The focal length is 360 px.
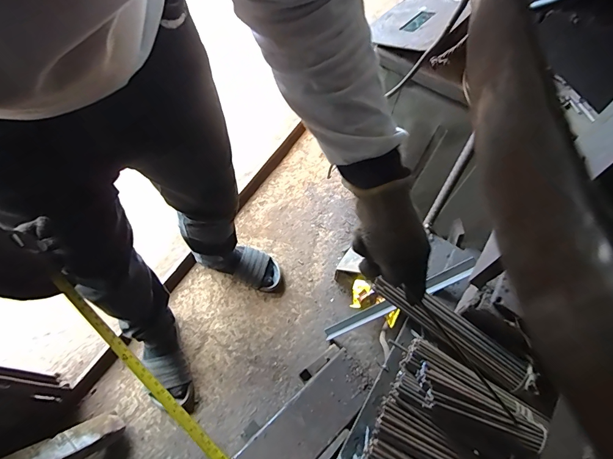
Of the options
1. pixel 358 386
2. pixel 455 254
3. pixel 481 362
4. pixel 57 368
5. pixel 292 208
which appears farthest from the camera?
pixel 292 208

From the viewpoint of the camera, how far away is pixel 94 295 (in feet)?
2.35

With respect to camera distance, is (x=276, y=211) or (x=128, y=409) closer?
(x=128, y=409)

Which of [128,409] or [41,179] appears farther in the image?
[128,409]

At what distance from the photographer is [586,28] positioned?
1.326 ft

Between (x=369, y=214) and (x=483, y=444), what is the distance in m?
0.38

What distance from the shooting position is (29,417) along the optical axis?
72.7 cm

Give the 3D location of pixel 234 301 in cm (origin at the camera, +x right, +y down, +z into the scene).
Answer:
(-20.1, 20.1, 100.8)

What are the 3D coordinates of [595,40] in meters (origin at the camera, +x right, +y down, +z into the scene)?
(0.322, -0.210, 0.401)

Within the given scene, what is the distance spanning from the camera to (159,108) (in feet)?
1.83

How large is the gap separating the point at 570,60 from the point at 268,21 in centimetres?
39.2

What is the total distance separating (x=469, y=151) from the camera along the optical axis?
2.364ft

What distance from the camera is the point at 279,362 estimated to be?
937mm

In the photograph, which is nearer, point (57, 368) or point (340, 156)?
point (340, 156)

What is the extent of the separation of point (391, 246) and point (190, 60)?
41.2 cm

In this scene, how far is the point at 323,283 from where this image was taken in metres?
1.05

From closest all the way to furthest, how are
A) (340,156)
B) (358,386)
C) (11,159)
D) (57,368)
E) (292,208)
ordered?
(340,156)
(11,159)
(358,386)
(57,368)
(292,208)

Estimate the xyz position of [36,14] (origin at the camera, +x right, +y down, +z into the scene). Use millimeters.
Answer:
(-187, -149, 250)

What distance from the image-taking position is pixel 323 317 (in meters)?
0.99

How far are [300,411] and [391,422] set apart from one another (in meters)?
0.19

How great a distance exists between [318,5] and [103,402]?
963 millimetres

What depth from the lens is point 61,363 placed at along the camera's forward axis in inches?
36.33

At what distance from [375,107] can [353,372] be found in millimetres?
499
